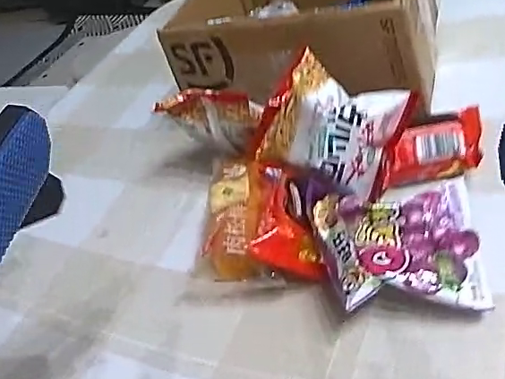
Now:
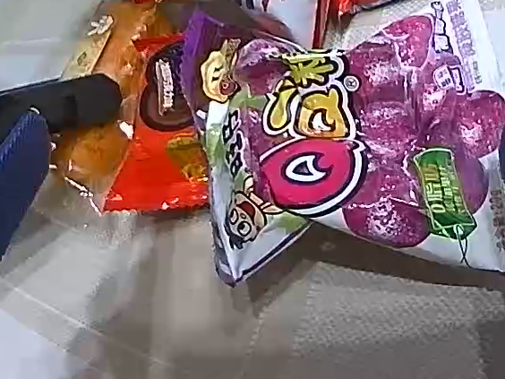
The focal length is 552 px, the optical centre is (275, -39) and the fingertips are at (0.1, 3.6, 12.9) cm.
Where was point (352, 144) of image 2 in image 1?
[401, 249]
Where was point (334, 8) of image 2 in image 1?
[381, 183]
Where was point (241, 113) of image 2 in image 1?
[346, 232]
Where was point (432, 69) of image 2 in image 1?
[440, 218]
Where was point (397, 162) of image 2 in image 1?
[425, 258]
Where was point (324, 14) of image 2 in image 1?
[376, 187]
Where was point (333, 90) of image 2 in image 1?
[391, 223]
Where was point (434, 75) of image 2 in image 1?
[441, 221]
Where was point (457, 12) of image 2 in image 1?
[454, 191]
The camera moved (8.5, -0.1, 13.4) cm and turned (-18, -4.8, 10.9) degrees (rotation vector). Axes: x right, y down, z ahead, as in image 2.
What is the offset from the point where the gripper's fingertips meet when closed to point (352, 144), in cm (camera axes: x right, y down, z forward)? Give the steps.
In image 1: (401, 249)
Lens distortion: too large to triangulate
Depth ≈ 12.6 cm
Right of the camera ≈ 1.8 cm
Down from the camera ≈ 4.4 cm
Offset = (right, down, depth) − fingertips = (1.8, 4.4, 12.6) − (0.1, 3.6, 12.9) = (1.7, 0.8, -0.3) cm
Is that point where the fingertips would close? yes
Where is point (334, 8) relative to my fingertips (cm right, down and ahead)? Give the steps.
In image 1: (381, 183)
Lens distortion: too large to triangulate
Depth ≈ 19.1 cm
Right of the camera = (x − centre x) × depth / focal length = (334 − 275) × 19.1 / 552 = 2.0 cm
Down from the camera = (y − centre y) × depth / focal length = (8 − (-39)) × 19.1 / 552 = 1.6 cm
Offset = (right, down, depth) − fingertips = (2.0, 1.6, 19.1) − (0.1, 3.6, 12.9) = (1.9, -2.0, 6.2) cm
Is that point where the fingertips would close? no
